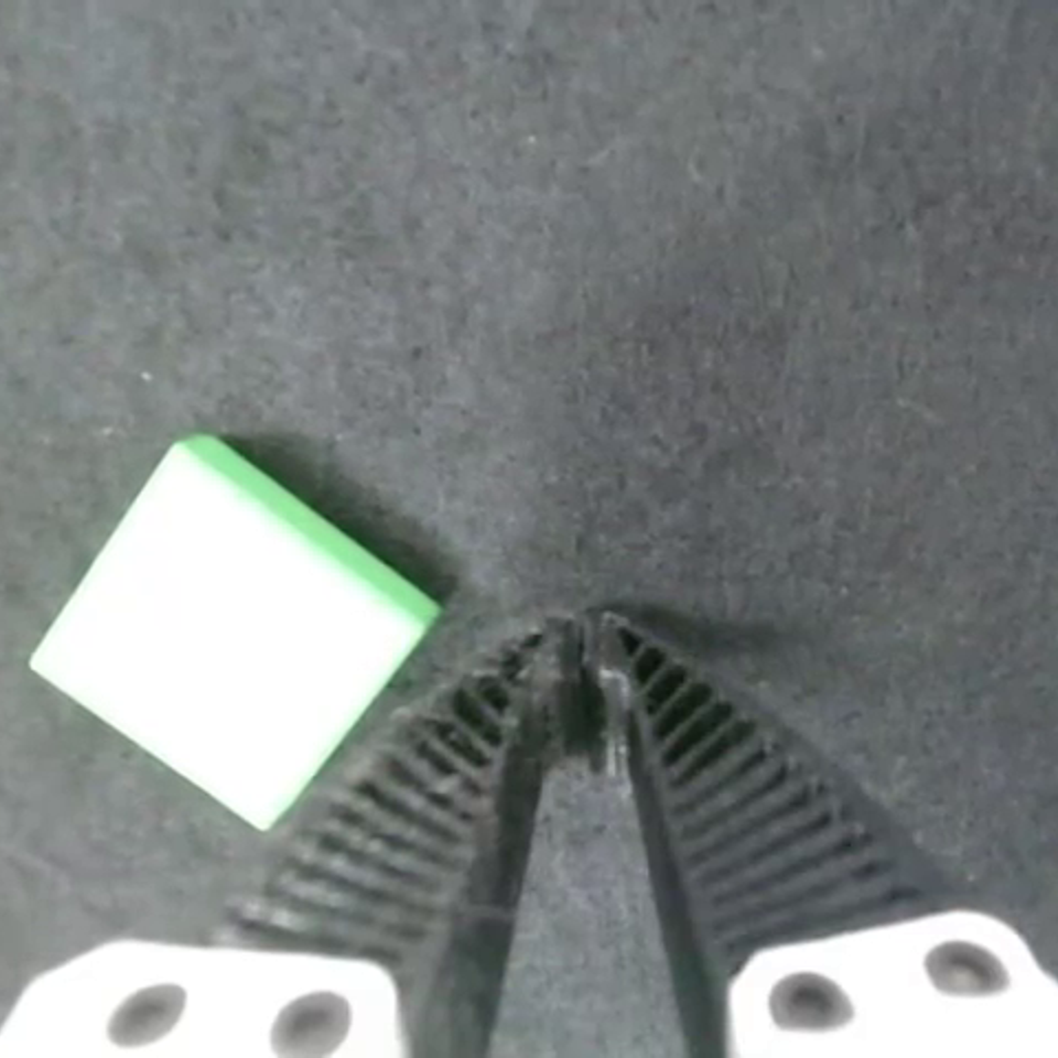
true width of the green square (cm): 3.5
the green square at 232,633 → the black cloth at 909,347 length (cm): 8.5
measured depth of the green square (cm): 11.8
